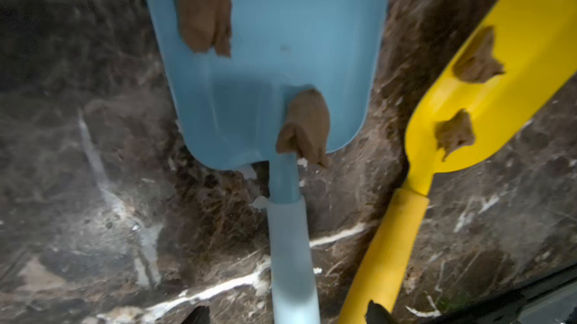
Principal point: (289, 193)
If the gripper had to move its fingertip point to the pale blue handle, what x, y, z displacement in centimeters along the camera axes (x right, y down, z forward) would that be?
(0.4, -1.0, 0.4)
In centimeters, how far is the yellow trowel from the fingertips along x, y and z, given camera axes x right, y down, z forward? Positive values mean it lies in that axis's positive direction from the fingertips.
(12.4, -10.8, 1.1)
